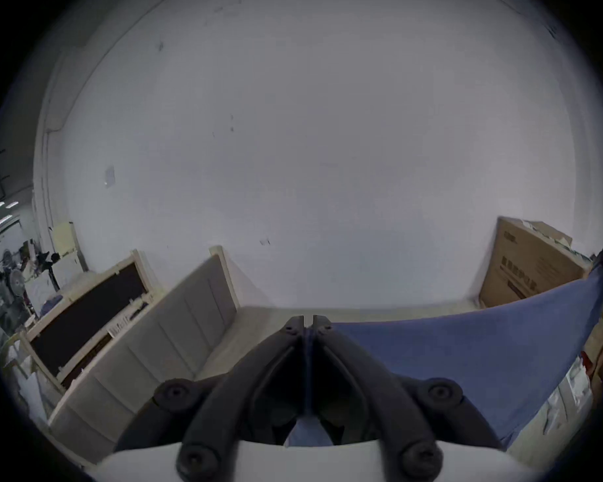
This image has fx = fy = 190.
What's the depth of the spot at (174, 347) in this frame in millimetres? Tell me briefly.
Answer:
The estimated depth of the spot at (174, 347) from the camera is 539 mm.
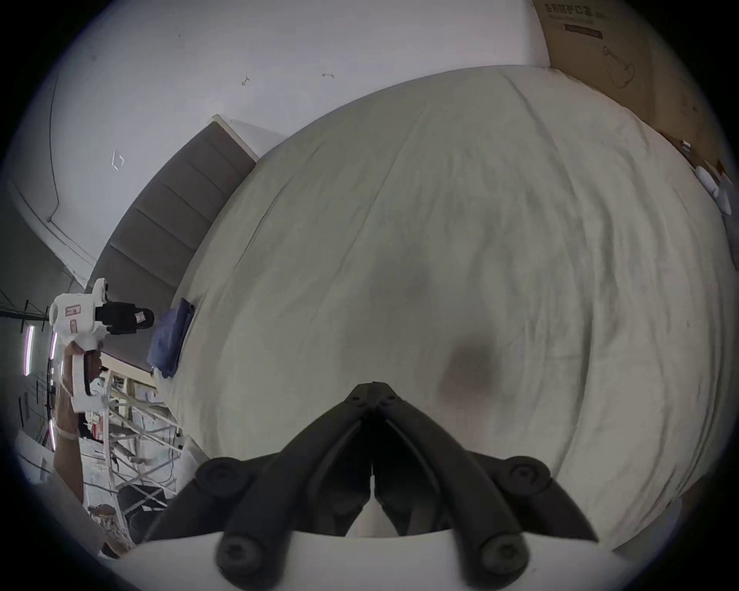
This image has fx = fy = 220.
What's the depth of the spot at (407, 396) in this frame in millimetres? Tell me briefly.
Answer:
The estimated depth of the spot at (407, 396) from the camera is 138 mm.
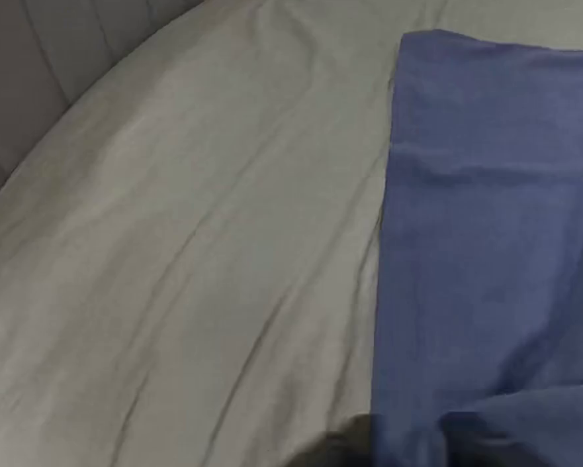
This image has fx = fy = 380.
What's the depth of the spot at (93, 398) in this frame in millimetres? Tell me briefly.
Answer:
The estimated depth of the spot at (93, 398) from the camera is 199 mm.
